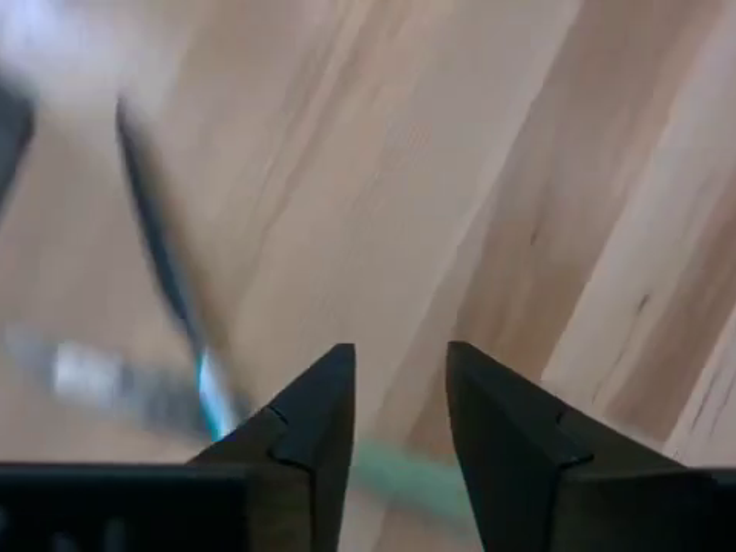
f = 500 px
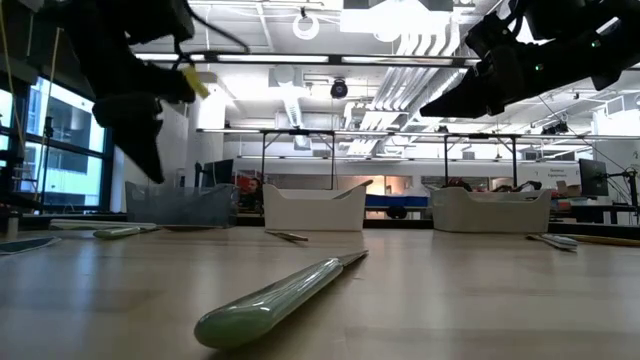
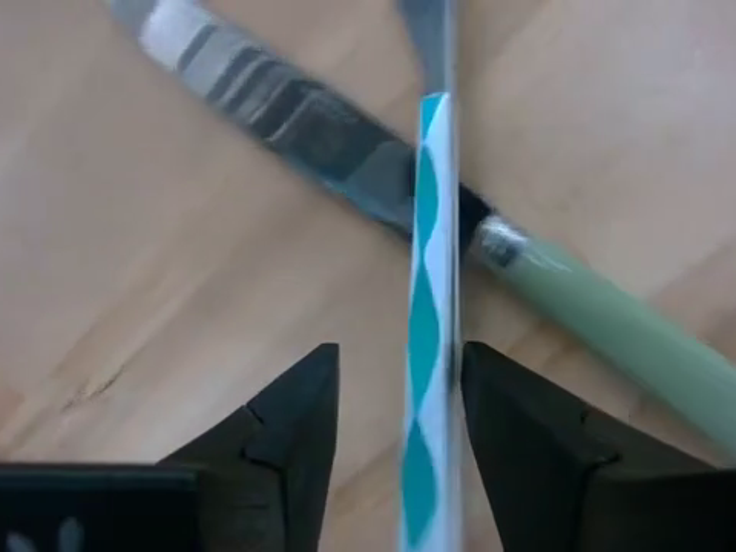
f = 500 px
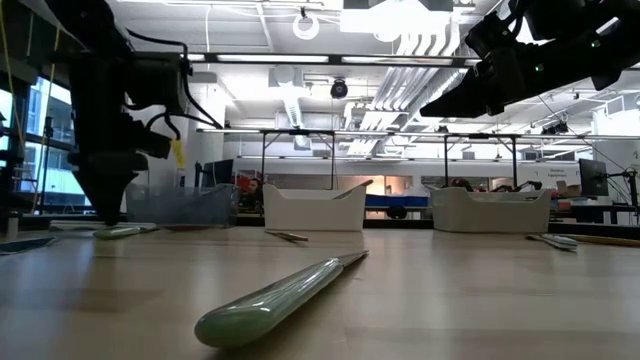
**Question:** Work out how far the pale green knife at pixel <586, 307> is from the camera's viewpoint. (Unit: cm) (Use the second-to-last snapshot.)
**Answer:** 10.9

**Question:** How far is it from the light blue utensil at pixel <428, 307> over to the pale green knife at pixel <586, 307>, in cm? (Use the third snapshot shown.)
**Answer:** 3.6

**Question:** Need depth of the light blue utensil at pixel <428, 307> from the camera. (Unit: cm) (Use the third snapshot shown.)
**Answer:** 10.4

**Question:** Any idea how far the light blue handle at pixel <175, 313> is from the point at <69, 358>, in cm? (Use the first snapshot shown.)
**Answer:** 4.8

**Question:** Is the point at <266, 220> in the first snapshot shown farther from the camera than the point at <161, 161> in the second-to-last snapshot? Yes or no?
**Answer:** Yes.

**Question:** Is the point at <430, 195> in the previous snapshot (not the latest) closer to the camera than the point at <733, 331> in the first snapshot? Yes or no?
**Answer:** Yes.

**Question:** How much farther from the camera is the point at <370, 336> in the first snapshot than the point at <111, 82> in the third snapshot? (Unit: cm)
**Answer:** 5.7

